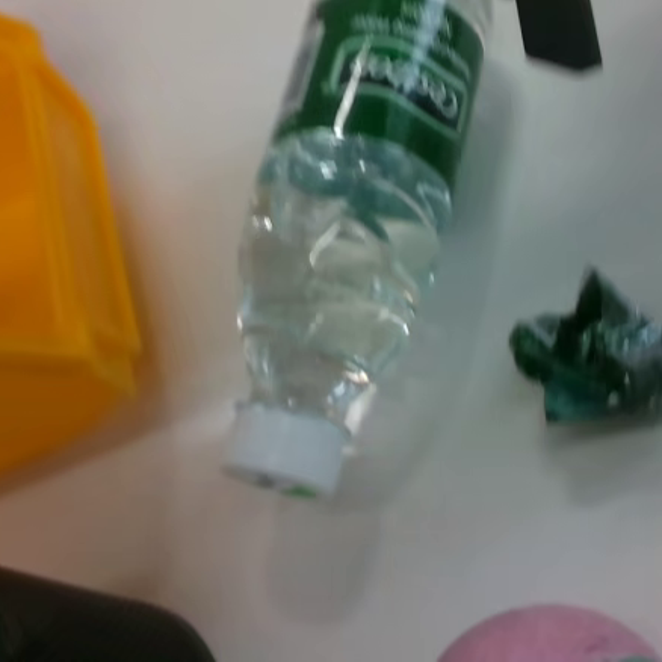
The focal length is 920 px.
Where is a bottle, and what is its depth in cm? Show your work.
Pixel: (352, 197)
Endpoints: (257, 182), (438, 236)
Apparent span = √((438 − 257)² + (236 − 182)²) = 189 px
True span ≈ 5.5 cm
Depth = focal length × true span / apparent span = 920 × 5.5 / 189 = 26.8 cm
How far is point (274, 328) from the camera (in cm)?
24.9
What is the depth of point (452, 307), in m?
0.292
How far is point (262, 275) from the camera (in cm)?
25.4
